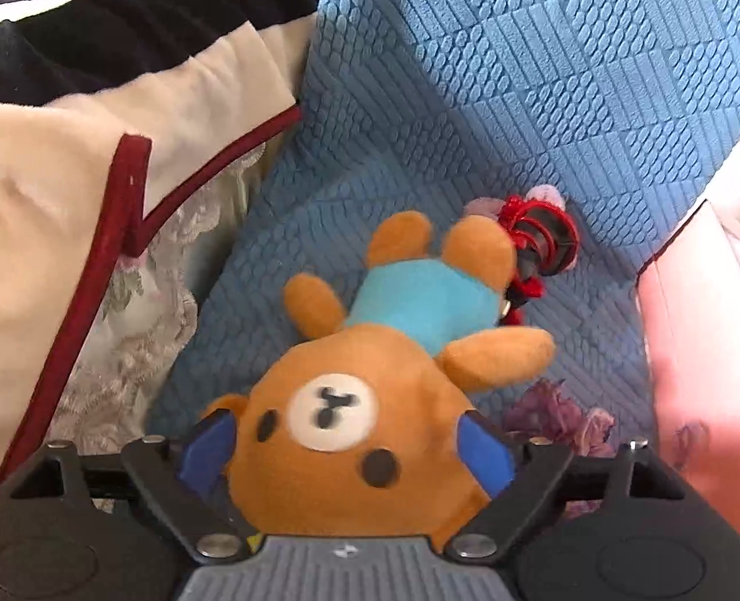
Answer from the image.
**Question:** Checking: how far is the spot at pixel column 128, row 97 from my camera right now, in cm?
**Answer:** About 16.6 centimeters

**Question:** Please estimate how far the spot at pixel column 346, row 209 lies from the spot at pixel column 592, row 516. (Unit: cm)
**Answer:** About 31.0 centimeters

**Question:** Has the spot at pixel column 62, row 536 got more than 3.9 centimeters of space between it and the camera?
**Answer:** Yes

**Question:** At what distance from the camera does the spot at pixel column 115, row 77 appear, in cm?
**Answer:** About 16.0 centimeters

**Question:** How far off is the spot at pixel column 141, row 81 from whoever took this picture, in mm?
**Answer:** About 172 millimeters

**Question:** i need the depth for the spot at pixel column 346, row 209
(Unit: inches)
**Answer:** About 13.6 inches

